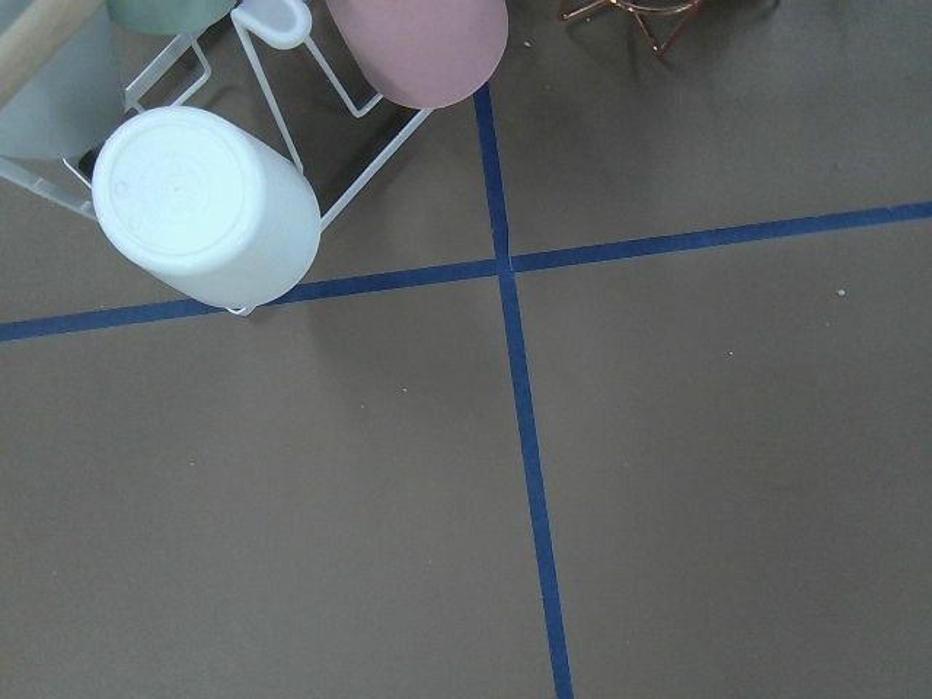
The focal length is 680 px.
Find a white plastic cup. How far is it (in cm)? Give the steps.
Position in the image: (198, 203)
Opposite edges: (105, 144), (307, 271)
Apparent size = √((307 - 105)² + (271 - 144)²) = 239 px
Real size ≈ 8.7 cm
Depth = focal length · real size / apparent size = 680 · 8.7 / 239 = 24.8 cm
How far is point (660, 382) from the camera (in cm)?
39.7
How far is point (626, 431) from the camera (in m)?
0.396
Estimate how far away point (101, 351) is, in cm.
38.3
